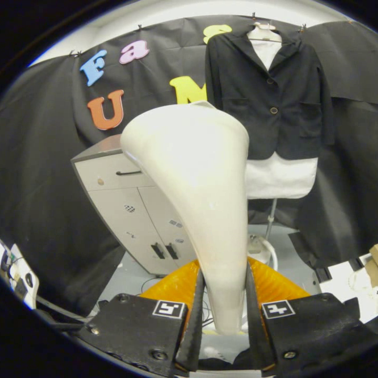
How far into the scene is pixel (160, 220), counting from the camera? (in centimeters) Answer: Roughly 59.6 cm from the viewpoint.
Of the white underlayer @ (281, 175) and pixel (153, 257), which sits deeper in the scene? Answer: Pixel (153, 257), by depth.
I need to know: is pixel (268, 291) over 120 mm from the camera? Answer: no
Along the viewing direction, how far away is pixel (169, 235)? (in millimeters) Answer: It's 639 mm away.
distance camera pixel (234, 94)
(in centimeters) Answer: Looks like 43.2 cm.
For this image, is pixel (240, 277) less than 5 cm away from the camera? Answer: no
